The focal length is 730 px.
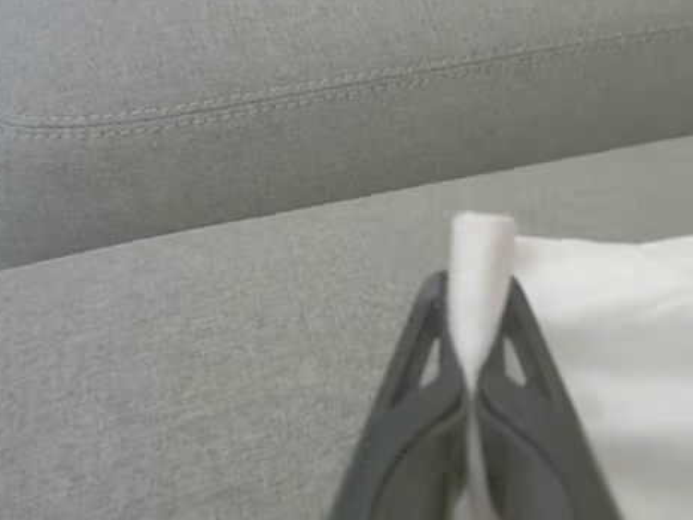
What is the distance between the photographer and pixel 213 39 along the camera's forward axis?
369 mm

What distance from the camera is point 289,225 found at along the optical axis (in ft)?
0.852

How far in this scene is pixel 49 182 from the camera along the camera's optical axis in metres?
0.357

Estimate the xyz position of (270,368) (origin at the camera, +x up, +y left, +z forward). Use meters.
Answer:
(-0.029, 0.020, 0.202)

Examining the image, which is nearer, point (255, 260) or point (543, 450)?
point (543, 450)

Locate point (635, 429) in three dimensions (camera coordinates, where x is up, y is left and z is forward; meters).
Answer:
(-0.030, -0.051, 0.123)

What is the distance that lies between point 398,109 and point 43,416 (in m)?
0.235

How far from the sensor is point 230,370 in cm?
20.4

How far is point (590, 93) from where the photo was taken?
397mm

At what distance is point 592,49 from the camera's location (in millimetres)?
391

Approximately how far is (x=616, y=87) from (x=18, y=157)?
0.311m

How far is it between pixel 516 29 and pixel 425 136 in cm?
8.0

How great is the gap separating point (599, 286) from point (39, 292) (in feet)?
0.577

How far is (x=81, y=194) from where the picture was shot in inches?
14.06

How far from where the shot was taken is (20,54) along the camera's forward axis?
0.374m

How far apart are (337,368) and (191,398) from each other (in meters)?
0.038

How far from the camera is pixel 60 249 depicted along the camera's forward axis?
36.7cm

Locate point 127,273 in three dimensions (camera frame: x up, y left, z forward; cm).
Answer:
(-0.4, 6.7, 24.2)

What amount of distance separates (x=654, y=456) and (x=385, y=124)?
276 mm

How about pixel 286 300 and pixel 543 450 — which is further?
pixel 286 300
